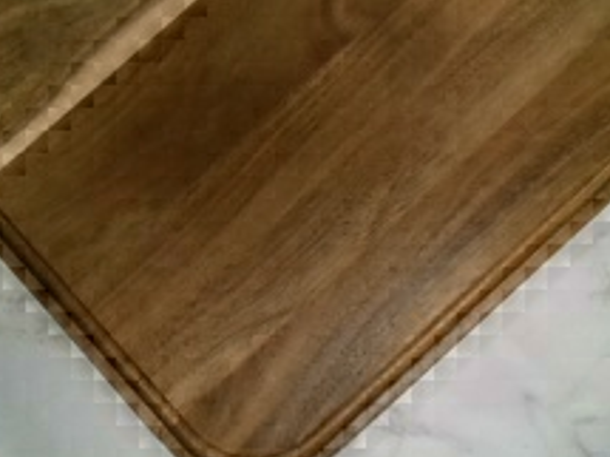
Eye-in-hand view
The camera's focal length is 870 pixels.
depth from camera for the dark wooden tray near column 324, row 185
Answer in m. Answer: roughly 0.451 m
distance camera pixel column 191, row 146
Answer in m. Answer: roughly 0.456 m
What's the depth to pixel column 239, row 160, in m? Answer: roughly 0.454 m
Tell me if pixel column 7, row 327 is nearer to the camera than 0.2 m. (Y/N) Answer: N
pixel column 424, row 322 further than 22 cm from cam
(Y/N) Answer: Y
